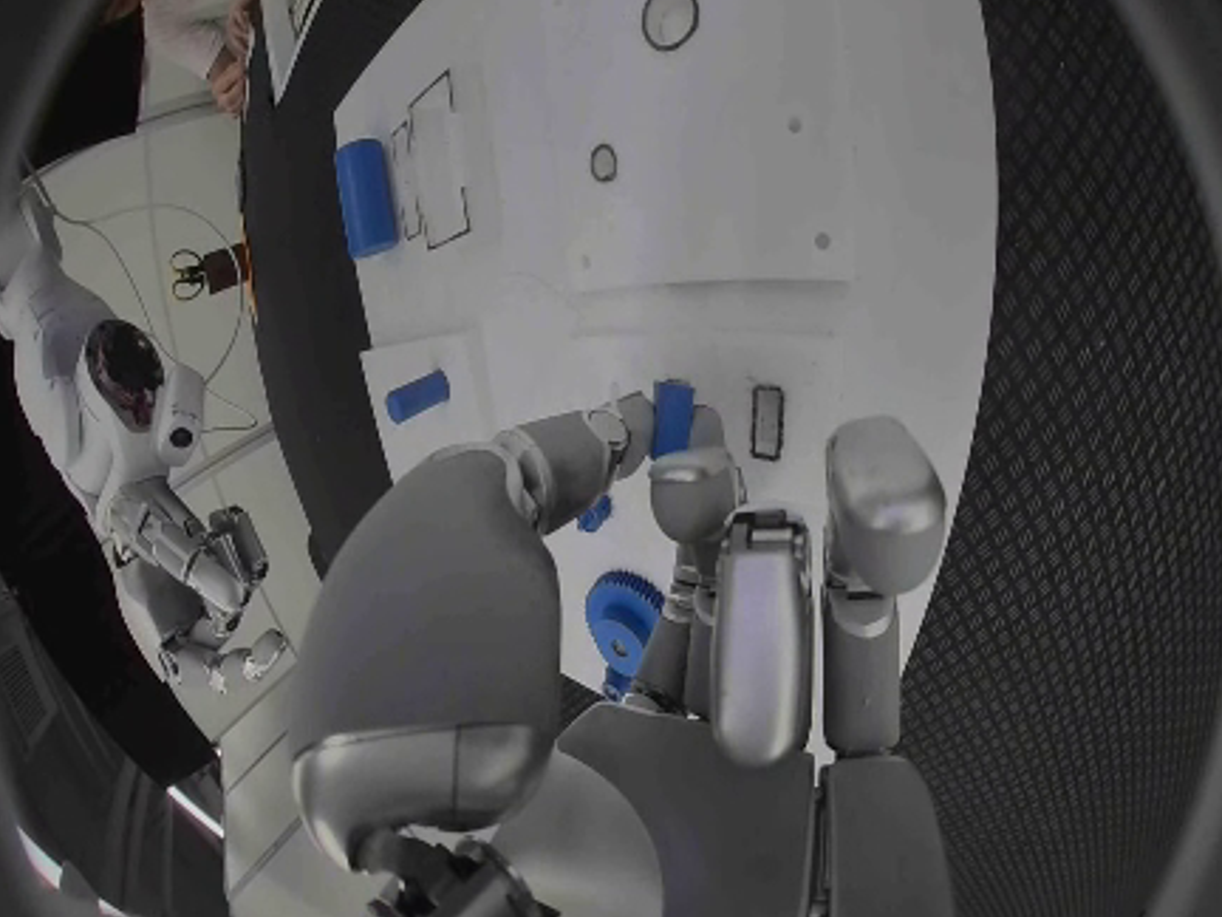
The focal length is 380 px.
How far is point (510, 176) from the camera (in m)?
0.152
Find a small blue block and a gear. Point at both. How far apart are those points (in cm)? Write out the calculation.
Small blue block: at (431, 389), depth ≈ 19.9 cm
Gear: at (620, 607), depth ≈ 19.9 cm
Offset in the image plane ≈ 14.4 cm
Depth offset = 19.9 - 19.9 = 0.0 cm
Total distance = √(offset in the image plane² + depth offset²) = √(14.4² + 0.0²) = 14.4 cm
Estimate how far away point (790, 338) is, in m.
0.115
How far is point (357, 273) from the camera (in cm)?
24.8
